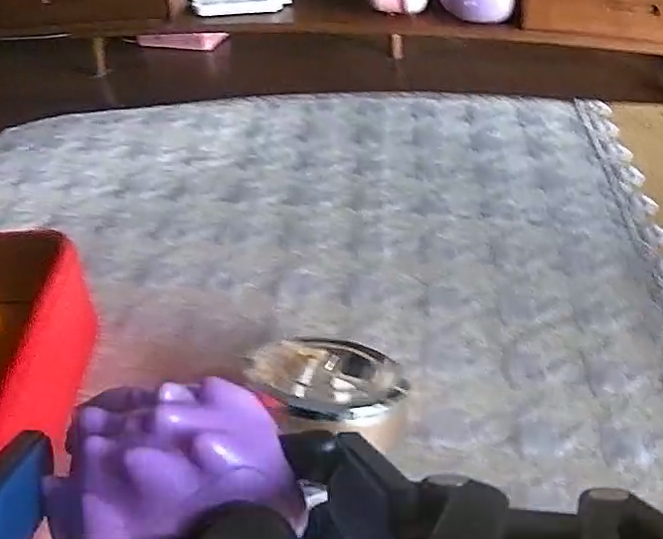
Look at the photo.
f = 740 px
The distance from the camera to pixel [602, 98] comes out to 159.2 centimeters.
The depth of pixel [582, 67] is 172.2 centimeters.
Relative to the camera, pixel [24, 307] sits at a depth of 40.8 centimeters.
